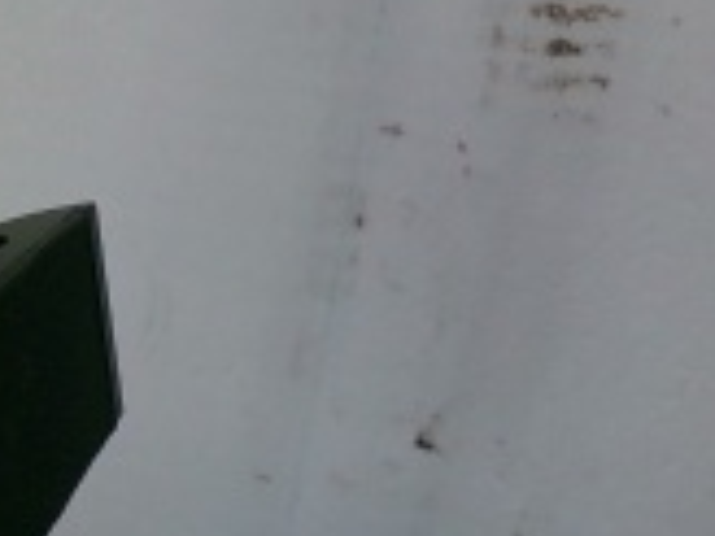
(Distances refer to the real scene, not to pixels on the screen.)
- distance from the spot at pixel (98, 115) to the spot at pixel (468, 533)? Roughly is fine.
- 19 centimeters
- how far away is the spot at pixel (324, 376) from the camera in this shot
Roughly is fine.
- 32 centimeters
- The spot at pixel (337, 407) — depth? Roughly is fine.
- 32 centimeters
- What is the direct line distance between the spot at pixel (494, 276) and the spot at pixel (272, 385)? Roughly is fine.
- 8 centimeters
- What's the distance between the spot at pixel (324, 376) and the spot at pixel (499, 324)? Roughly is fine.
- 6 centimeters
